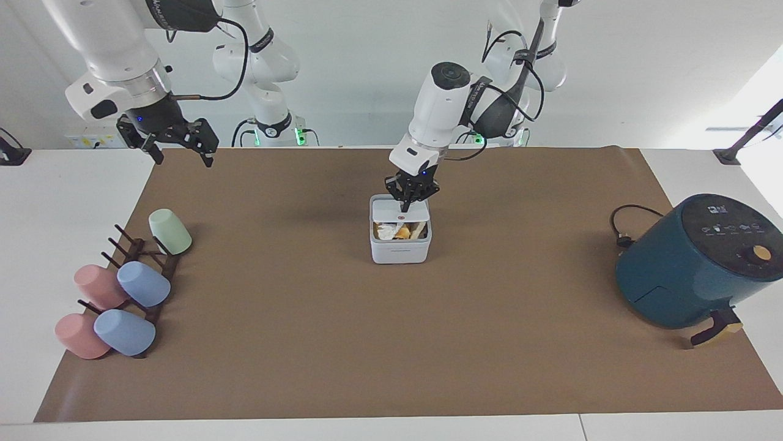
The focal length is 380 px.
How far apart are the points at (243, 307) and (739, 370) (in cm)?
116.3
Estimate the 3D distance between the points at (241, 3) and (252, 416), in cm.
97.0
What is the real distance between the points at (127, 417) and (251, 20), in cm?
97.1
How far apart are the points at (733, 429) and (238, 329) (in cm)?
109.4
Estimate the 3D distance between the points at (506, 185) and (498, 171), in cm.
5.9
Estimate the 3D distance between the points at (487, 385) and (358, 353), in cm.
29.4
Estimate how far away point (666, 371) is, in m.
0.85
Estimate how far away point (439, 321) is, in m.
0.90
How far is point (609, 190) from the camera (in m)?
1.16
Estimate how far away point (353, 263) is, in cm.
99.0
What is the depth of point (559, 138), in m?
2.10
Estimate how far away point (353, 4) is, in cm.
147.1
